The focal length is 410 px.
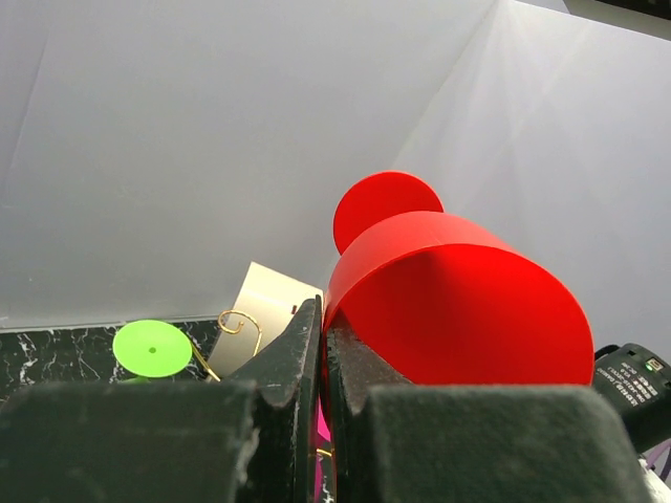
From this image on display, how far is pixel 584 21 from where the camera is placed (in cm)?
75.5

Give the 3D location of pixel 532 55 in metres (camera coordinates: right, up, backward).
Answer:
(0.412, 0.403, -0.821)

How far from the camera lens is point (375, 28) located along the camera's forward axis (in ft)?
2.635

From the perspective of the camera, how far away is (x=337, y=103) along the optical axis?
870mm

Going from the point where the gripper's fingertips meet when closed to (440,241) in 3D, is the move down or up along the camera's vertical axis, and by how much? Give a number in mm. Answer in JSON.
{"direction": "up", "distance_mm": 23}

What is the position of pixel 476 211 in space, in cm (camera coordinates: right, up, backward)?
(32.2, 9.4, -88.8)

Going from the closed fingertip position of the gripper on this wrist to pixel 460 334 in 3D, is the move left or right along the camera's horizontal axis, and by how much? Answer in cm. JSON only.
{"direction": "right", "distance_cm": 5.8}

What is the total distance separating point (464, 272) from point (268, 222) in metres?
0.835

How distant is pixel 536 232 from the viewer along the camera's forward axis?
794mm

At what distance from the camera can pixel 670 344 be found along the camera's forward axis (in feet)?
2.078

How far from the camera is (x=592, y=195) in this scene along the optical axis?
72.5cm

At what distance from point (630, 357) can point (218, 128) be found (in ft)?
2.313

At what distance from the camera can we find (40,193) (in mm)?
650

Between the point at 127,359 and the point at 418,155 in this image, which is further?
the point at 418,155

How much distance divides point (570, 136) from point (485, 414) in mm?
879

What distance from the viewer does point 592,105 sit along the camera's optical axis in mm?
733

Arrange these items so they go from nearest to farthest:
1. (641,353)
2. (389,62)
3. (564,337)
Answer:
(564,337) → (641,353) → (389,62)

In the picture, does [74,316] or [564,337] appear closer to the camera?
[564,337]

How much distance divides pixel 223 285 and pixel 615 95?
89.4 cm

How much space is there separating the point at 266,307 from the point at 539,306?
65.1cm

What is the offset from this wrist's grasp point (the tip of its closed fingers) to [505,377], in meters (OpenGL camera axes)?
(0.069, -0.028, -0.004)

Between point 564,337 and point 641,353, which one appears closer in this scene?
point 564,337

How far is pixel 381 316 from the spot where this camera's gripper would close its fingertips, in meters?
0.039

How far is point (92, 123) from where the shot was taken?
63.4 cm

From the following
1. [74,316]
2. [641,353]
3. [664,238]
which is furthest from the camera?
[74,316]

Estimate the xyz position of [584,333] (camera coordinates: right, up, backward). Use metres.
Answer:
(0.080, -0.025, -0.127)
